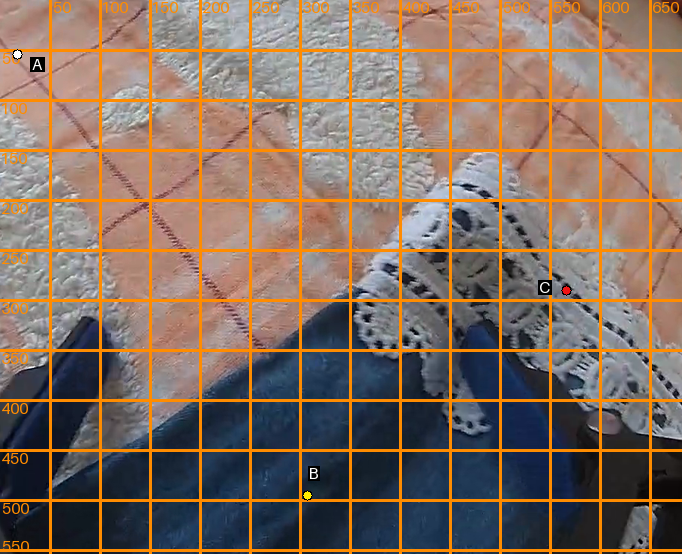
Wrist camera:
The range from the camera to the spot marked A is 128mm.
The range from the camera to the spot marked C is 115mm.
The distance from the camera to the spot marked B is 89mm.
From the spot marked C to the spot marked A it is 204mm.
